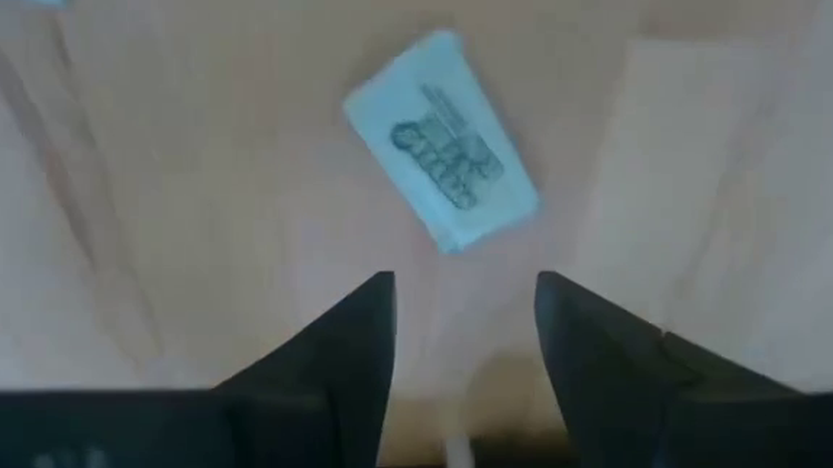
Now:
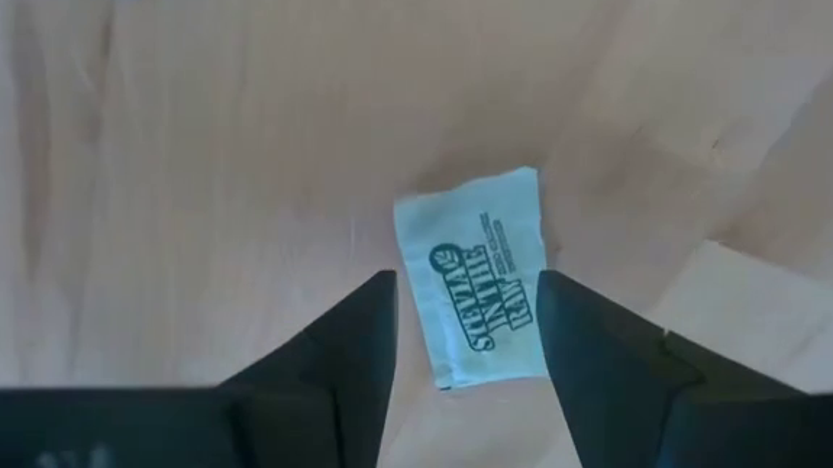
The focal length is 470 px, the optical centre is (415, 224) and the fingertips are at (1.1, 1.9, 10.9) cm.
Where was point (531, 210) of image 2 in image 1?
[460, 68]
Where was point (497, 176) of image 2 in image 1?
[418, 47]
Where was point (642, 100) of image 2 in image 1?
out of view
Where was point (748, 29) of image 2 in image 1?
out of view
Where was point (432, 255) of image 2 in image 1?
[393, 137]
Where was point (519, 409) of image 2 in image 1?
[514, 255]
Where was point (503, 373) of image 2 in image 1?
[493, 222]
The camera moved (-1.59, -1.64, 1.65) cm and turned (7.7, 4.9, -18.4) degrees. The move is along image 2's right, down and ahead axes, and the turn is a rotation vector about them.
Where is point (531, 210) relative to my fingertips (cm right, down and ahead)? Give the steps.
Match in image 1: (460, 68)
Lens distortion: small
With the camera's turn undone = (460, 68) rotated by (-7.7, -4.9, 18.4) degrees = (455, 150)
Shift in x = 455 - 531 = -76 px
Pixels from centre = 455 - 415 = 40 px
Depth = (focal length × move right - pixels from centre × move ahead) / shift = (470 × (-1.59) - 40 × 1.65) / (-76) = (-747.3 - 66) / (-76) = -813.3 / (-76) = 10.7 cm
Right of the camera = (x - centre x) × depth / focal length = (531 - 415) × 10.7 / 470 = 2.6 cm
Down from the camera = (y - centre y) × depth / focal length = (210 - 224) × 10.7 / 470 = -0.3 cm
From the fingertips = (right, down, depth) - fingertips = (2.6, -0.3, 10.7) - (1.1, 1.9, 10.9) = (1.5, -2.2, -0.2) cm
Would closing now pinch that exact spot? no
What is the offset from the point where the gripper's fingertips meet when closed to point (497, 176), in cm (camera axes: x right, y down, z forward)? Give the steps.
Match in image 1: (418, 47)
Lens distortion: small
With the camera's turn undone = (418, 47) rotated by (-7.7, -4.9, 18.4) degrees = (423, 118)
Shift in x = 423 - 497 = -74 px
Pixels from centre = 423 - 415 = 8 px
Depth = (focal length × move right - pixels from centre × move ahead) / shift = (470 × (-1.59) - 8 × 1.65) / (-74) = (-747.3 - 13.2) / (-74) = -760.5 / (-74) = 10.3 cm
Right of the camera = (x - centre x) × depth / focal length = (497 - 415) × 10.3 / 470 = 1.8 cm
Down from the camera = (y - centre y) × depth / focal length = (176 - 224) × 10.3 / 470 = -1.1 cm
From the fingertips = (right, down, depth) - fingertips = (1.8, -1.1, 10.3) - (1.1, 1.9, 10.9) = (0.7, -3.0, -0.6) cm
Would closing now pinch that exact spot? no
